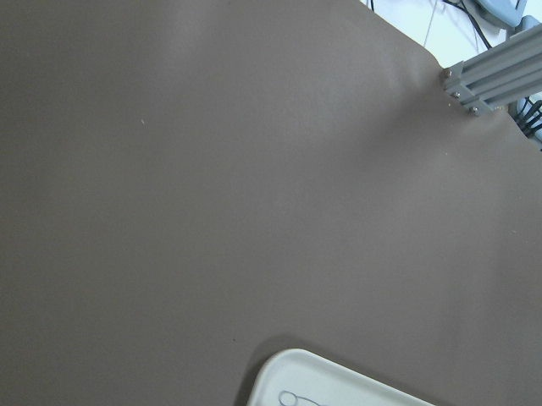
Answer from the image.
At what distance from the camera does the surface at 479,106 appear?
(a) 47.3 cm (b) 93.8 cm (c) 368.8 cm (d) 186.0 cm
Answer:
a
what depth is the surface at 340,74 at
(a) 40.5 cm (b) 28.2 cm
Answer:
a
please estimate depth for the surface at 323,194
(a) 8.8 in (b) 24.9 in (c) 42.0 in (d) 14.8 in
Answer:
d
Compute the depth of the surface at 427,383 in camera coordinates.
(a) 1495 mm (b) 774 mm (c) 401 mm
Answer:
c
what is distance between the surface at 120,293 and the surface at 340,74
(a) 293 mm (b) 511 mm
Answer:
a
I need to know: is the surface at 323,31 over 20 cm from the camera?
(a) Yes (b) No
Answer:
a
